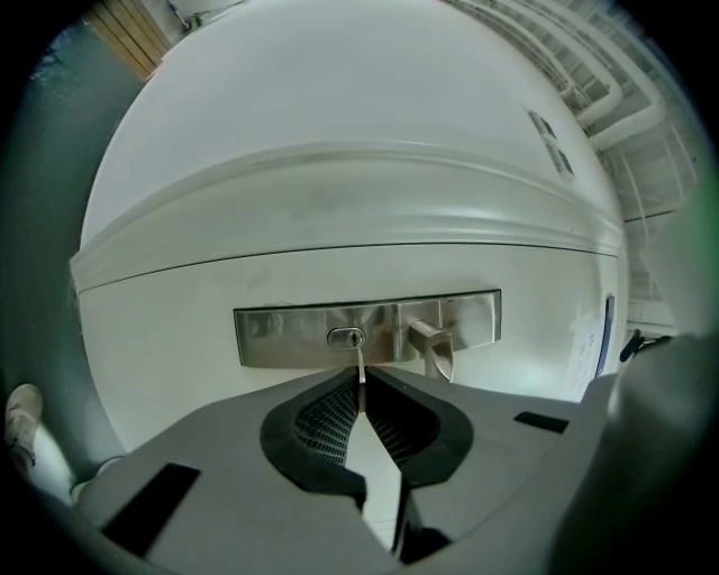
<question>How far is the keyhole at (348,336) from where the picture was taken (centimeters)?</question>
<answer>approx. 16.7 cm</answer>
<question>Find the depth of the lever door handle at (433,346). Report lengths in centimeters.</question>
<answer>approx. 12.0 cm</answer>
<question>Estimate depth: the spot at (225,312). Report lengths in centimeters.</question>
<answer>approx. 16.4 cm</answer>
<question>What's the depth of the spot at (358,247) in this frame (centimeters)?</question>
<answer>approx. 16.9 cm</answer>
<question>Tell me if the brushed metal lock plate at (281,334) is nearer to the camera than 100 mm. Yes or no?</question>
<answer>no</answer>
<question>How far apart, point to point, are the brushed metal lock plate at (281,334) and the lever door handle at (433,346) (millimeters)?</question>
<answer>approx. 144 mm</answer>
